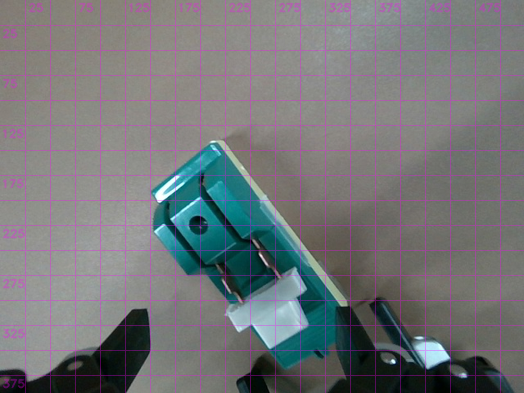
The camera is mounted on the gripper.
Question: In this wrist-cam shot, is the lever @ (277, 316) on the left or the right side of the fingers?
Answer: Right

